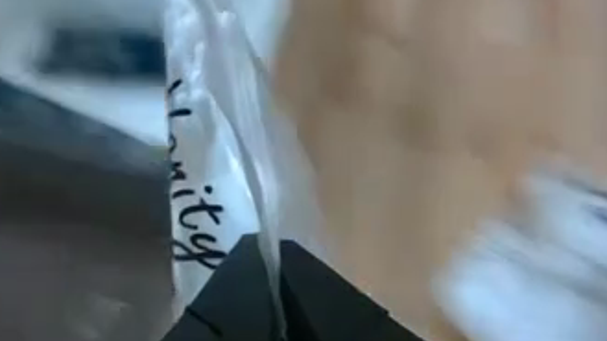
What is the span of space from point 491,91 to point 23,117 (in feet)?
0.991

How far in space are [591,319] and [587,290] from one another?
1.4cm

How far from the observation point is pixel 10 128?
0.282 meters

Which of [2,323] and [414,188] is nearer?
[2,323]

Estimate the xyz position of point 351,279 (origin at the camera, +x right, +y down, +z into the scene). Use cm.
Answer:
(2.4, 5.9, 33.1)

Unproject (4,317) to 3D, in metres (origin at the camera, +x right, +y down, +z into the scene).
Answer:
(-0.155, 0.077, 0.292)

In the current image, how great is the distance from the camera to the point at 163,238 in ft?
1.065

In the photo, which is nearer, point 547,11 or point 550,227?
point 550,227

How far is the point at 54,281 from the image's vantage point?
12.08 inches

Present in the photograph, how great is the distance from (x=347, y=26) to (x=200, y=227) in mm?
353

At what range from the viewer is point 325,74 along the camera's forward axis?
0.414m

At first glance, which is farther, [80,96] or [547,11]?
[547,11]

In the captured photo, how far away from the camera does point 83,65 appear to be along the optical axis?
1.226 feet

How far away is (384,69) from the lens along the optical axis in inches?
16.65

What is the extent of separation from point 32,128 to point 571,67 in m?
0.359

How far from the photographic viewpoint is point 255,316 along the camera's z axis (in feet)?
0.244

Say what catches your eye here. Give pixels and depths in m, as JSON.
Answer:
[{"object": "packet", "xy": [213, 231], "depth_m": 0.112}]

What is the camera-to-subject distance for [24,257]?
31.1cm
